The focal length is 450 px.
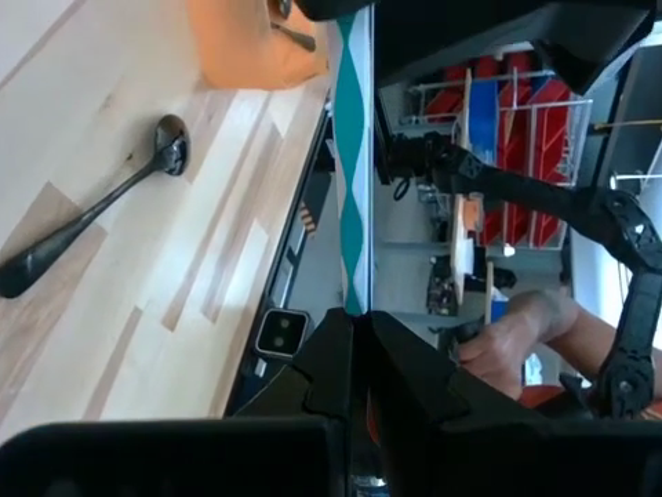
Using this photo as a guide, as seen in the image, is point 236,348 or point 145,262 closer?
point 145,262

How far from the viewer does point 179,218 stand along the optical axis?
323mm

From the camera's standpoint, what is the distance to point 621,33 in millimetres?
122

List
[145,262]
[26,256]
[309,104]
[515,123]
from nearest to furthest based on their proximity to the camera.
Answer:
[26,256] < [145,262] < [309,104] < [515,123]

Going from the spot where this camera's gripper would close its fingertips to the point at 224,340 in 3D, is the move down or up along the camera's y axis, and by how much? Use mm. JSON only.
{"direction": "down", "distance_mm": 58}

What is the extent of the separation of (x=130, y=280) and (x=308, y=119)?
0.324m

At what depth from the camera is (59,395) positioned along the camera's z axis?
0.768 feet

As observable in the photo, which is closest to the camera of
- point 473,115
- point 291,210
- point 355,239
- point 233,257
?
point 355,239

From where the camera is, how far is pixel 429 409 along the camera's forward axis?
0.204 feet

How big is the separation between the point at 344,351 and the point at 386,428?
17 mm

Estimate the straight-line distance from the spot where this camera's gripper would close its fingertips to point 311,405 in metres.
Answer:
0.049

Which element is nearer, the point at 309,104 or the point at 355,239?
the point at 355,239

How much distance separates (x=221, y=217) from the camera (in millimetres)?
371

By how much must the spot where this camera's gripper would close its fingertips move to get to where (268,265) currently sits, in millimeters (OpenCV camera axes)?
(-71, -3, 338)

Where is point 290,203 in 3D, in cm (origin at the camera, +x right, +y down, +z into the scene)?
(-4.5, -4.9, 49.3)

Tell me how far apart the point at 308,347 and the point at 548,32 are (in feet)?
0.371

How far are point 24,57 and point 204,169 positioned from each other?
14.8 centimetres

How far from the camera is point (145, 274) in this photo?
29.1 centimetres

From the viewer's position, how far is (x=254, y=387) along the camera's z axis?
1.330ft

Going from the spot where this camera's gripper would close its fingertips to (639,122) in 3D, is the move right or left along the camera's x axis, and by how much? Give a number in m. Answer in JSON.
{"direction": "right", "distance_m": 3.251}

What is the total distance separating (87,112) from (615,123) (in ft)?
19.011

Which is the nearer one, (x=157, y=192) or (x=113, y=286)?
(x=113, y=286)

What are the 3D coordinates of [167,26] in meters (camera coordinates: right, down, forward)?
(-0.113, -0.153, 0.305)

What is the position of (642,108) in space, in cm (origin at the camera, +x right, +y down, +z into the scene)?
(325.0, -146.5, 473.5)

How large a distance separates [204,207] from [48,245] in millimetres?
137

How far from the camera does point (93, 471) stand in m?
0.036

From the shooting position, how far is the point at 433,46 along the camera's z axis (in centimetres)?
11.4
